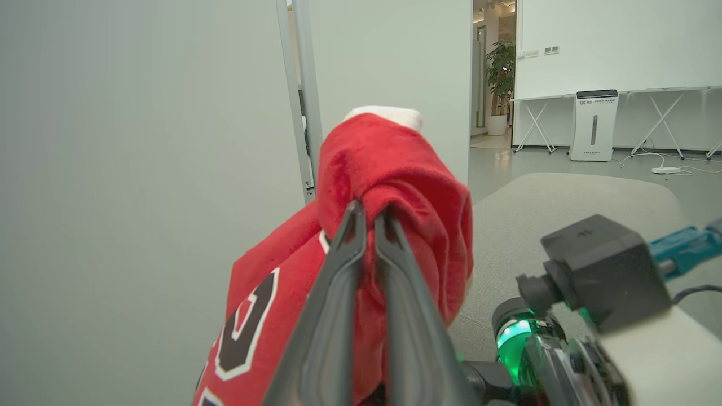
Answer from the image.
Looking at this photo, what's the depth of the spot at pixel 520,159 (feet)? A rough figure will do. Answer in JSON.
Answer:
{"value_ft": 10}
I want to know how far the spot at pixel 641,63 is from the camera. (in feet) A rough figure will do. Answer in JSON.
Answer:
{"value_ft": 7}
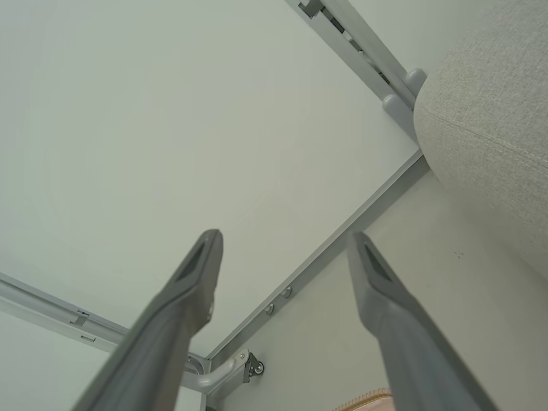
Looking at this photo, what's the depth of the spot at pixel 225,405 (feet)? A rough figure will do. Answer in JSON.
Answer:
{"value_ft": 3}
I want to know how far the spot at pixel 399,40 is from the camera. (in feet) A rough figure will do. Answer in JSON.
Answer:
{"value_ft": 2}
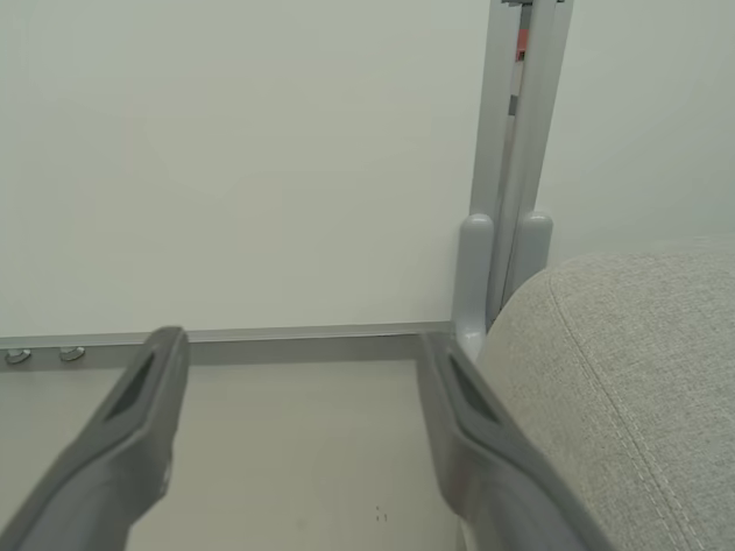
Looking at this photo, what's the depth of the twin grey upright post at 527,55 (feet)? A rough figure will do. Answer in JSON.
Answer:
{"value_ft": 2}
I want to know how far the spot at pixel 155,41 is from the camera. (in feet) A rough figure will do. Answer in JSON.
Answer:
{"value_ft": 2}
